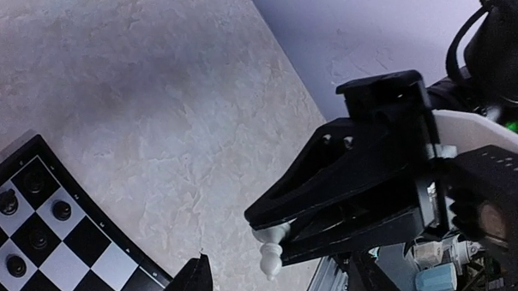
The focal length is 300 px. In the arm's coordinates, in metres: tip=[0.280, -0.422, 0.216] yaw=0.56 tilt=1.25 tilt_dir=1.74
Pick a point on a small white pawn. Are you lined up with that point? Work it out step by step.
Small white pawn: at (271, 236)
Going straight down, the gripper lands at: (105, 275)
Gap right in the picture ≈ 0.024 m
Gap up in the picture ≈ 0.020 m
Picture right, in the arm's axes = (cos(yaw), sin(yaw)) = (cos(0.56), sin(0.56)) = (0.847, 0.531)
Picture up, in the arm's axes = (-sin(yaw), cos(yaw)) = (-0.531, 0.847)
Move = gap right * picture right + gap up * picture up = 0.024 * (0.847, 0.531) + 0.020 * (-0.531, 0.847) = (0.010, 0.030) m
Goal = tip + move = (0.280, -0.422) + (0.010, 0.030) = (0.290, -0.392) m
Length of the move = sqrt(0.010^2 + 0.030^2) = 0.032 m
Lined up (within 0.02 m)? 0.032 >= 0.02, so no
